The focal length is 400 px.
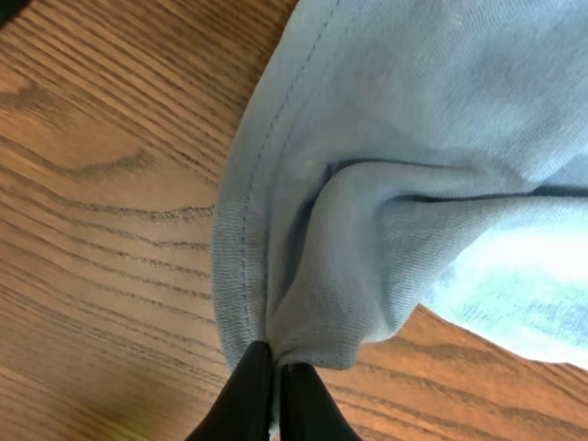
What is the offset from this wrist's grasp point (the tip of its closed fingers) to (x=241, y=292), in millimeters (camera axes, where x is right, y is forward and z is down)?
(-13, 42, -9)

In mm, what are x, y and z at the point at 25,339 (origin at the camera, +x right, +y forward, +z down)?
(-111, 158, 49)

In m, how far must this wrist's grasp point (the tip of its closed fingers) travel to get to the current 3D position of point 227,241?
0.048

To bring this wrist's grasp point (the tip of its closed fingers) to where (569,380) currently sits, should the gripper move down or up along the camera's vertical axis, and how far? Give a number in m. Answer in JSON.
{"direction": "down", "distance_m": 0.025}

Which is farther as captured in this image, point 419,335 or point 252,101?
point 419,335

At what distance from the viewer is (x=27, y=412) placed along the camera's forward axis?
173 mm

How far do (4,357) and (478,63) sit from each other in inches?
8.13

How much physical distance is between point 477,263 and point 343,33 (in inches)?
3.23

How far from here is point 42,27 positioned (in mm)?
113

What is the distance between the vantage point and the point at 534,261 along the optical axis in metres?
0.129

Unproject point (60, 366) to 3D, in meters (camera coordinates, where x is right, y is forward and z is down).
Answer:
(-0.098, 0.162, 0.062)

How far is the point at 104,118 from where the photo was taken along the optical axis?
0.402ft

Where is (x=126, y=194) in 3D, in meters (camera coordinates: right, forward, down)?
(-0.056, 0.132, -0.009)

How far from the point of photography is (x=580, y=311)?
13.5 centimetres

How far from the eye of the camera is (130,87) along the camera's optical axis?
11.9 centimetres

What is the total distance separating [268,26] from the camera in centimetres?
11.1

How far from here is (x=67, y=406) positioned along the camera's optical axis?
17.0 centimetres

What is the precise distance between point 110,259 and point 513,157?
0.136 m

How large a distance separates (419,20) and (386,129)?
0.096ft

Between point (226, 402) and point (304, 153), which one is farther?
point (304, 153)

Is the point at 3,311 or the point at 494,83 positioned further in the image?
the point at 3,311

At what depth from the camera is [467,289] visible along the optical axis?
0.438 ft

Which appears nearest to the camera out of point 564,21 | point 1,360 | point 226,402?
point 226,402

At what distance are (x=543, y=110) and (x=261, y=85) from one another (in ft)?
0.255

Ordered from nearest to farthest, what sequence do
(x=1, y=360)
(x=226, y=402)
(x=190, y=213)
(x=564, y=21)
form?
(x=226, y=402) → (x=564, y=21) → (x=190, y=213) → (x=1, y=360)

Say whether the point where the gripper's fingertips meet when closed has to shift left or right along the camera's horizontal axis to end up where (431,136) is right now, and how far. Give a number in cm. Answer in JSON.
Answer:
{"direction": "right", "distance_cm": 4.4}
